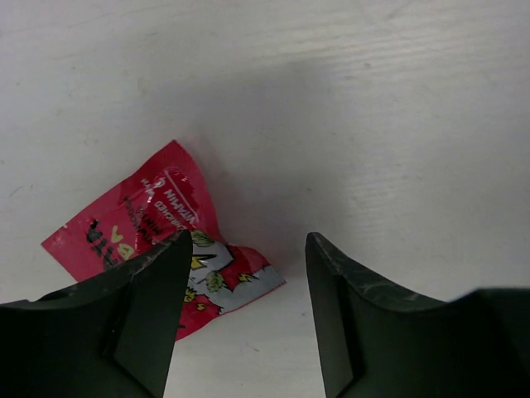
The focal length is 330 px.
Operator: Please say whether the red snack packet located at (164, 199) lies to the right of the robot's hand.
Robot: no
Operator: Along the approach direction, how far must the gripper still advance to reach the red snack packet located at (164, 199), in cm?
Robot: 1.6
